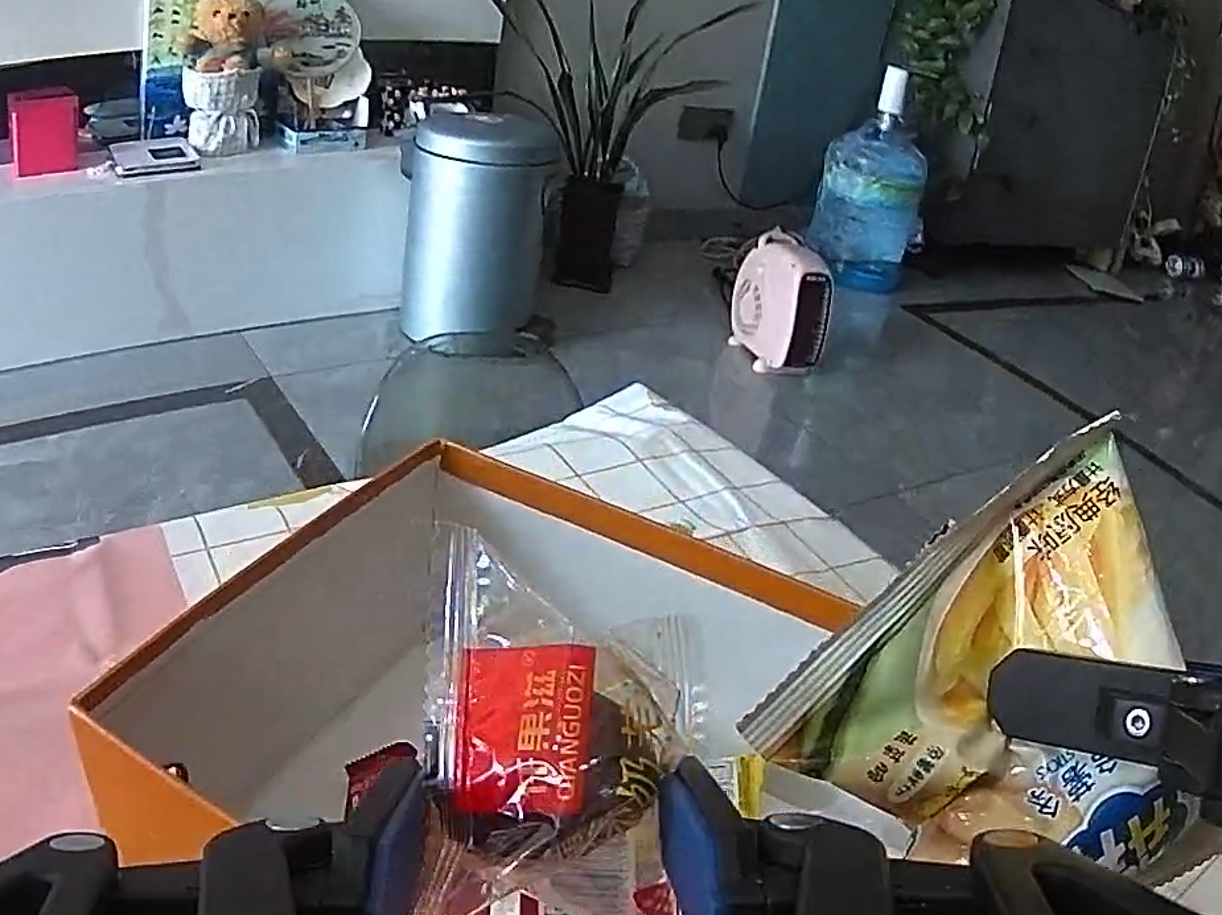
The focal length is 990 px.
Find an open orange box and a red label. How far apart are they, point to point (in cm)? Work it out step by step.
Open orange box: at (179, 724), depth ≈ 32.5 cm
Red label: at (538, 744), depth ≈ 14.0 cm
Offset in the image plane ≈ 13.3 cm
Depth offset = 32.5 − 14.0 = 18.5 cm
Distance = √(offset in the image plane² + depth offset²) = √(13.3² + 18.5²) = 22.8 cm
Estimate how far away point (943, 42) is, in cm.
228.6
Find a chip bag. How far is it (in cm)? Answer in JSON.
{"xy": [1013, 642], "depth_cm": 18.7}
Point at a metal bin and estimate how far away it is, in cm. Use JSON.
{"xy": [470, 221], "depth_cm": 162.4}
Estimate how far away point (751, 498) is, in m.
0.660
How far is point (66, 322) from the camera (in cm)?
152.6
